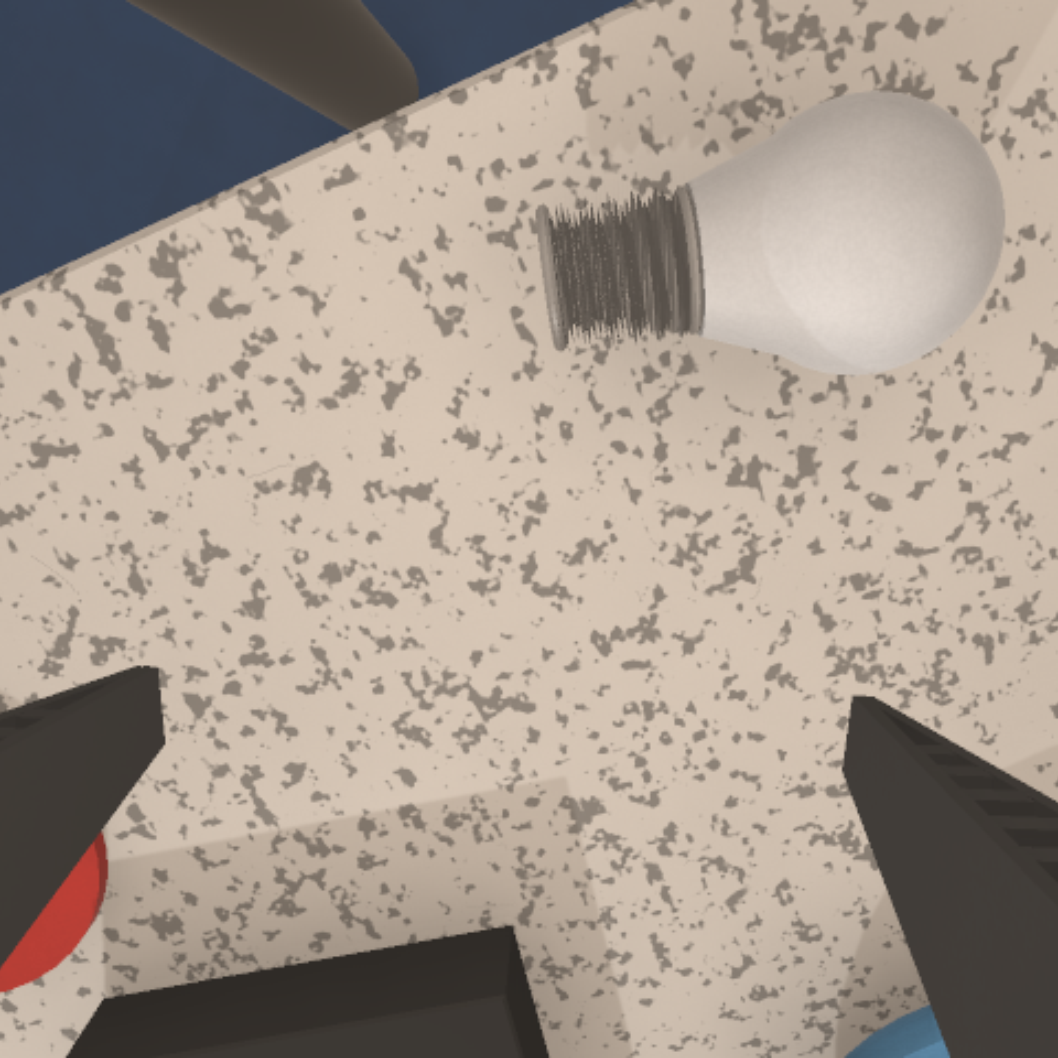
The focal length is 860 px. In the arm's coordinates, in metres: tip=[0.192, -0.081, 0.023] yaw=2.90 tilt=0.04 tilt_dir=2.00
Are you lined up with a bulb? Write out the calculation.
Bulb: pixel (799, 243)
Spot straight below the gripper: (534, 541)
Error right in the picture ≈ 0.042 m
Error up in the picture ≈ 0.064 m
Picture right, in the arm's axes = (cos(yaw), sin(yaw)) = (cos(2.90), sin(2.90)) = (-0.971, 0.239)
Picture up, in the arm's axes = (-sin(yaw), cos(yaw)) = (-0.239, -0.971)
Move = error right × picture right + error up × picture up = 0.042 × (-0.971, 0.239) + 0.064 × (-0.239, -0.971) = (-0.056, -0.052) m
Target = tip + move = (0.192, -0.081) + (-0.056, -0.052) = (0.136, -0.133) m
Distance to move = √((-0.056)² + (-0.052)²) = 0.076 m
Lined up (within 0.02 m)? 0.076 ≥ 0.02, so no
